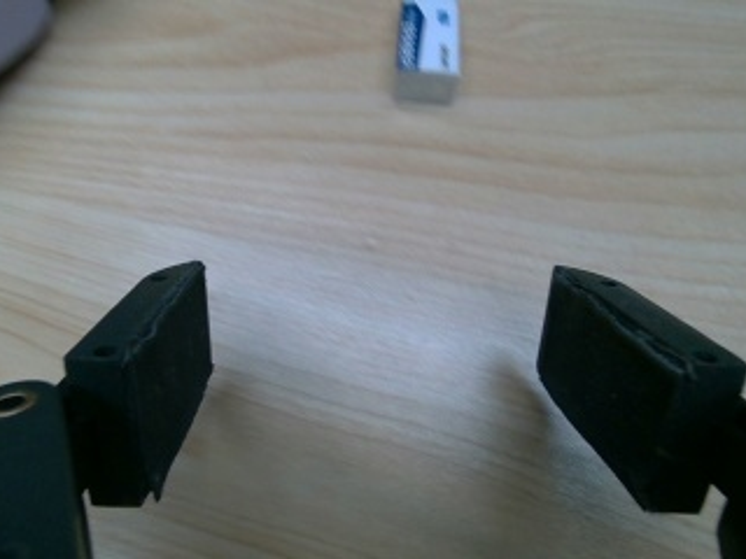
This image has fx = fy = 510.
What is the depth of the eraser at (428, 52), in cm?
14.6
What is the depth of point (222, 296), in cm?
11.9
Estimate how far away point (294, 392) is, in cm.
10.8
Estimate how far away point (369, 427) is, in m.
0.10
